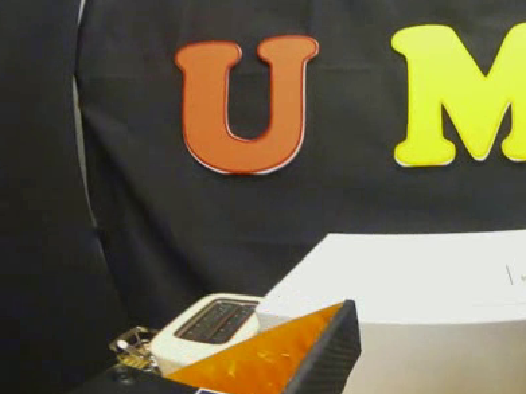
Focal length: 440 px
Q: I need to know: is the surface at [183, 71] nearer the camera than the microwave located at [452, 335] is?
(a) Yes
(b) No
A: (b)
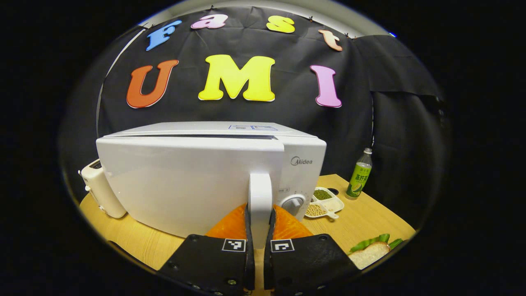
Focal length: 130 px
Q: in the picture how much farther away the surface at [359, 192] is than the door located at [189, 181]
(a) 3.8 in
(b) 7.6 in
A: (b)
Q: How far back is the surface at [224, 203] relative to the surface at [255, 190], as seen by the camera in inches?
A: 1.1 in
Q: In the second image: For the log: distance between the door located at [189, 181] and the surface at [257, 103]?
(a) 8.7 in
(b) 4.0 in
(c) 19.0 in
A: (c)
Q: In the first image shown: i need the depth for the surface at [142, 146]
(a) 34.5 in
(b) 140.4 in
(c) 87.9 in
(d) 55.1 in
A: (a)
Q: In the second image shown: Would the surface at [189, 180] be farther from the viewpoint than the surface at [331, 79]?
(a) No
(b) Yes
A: (a)
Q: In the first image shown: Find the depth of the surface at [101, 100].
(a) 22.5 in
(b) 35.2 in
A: (b)
